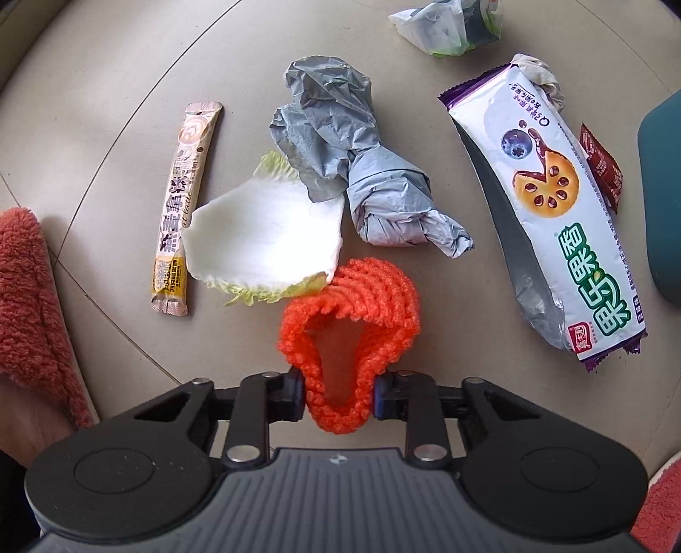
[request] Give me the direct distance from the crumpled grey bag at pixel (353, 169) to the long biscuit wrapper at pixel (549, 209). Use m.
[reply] 0.101 m
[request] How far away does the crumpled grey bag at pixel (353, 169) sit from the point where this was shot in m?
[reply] 0.150 m
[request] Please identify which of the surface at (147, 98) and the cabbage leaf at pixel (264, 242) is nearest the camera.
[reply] the cabbage leaf at pixel (264, 242)
